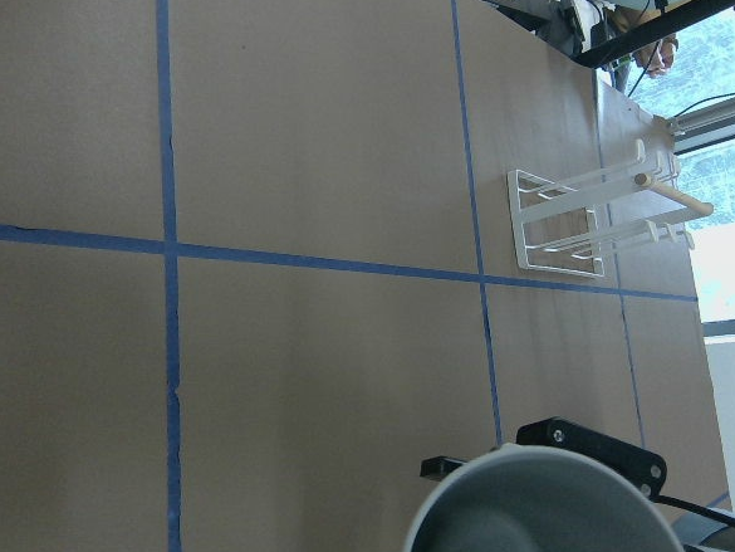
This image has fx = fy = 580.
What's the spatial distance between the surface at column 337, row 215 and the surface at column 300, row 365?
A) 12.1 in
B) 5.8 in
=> B
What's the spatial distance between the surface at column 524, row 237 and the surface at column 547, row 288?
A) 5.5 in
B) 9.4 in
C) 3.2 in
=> C
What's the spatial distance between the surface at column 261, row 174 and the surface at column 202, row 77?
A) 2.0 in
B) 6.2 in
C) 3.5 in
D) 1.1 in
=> C
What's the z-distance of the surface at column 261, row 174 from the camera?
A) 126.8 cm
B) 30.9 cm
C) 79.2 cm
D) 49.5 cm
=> D
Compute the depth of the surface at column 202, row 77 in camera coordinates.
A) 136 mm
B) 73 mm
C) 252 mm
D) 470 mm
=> D
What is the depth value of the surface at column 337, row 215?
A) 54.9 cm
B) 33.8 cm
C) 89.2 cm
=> A
